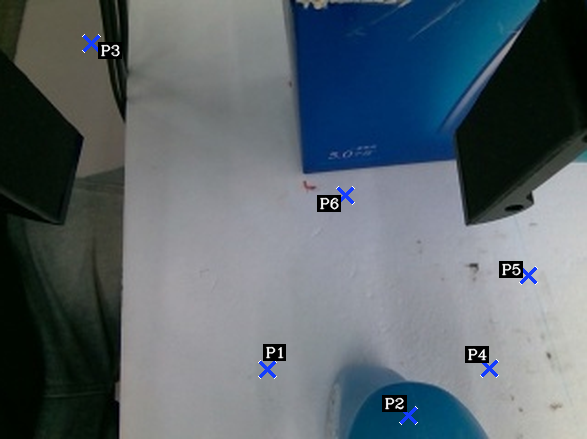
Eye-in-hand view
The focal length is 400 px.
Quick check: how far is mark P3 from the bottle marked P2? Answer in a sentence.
Between mark P3 and the bottle marked P2, the distance is 133.4 cm.

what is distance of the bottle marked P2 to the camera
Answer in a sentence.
The range from the camera to the bottle marked P2 is 12.3 cm.

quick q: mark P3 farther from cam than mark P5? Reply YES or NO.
YES

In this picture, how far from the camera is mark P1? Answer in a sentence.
Mark P1 lies at roughly 27.1 cm from the camera.

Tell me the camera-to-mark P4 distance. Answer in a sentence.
Mark P4 is at a depth of 26.4 cm.

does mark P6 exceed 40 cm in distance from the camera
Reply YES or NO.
NO

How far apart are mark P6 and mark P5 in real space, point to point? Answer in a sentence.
Mark P5 lies at a distance from mark P6 of about 14.4 cm.

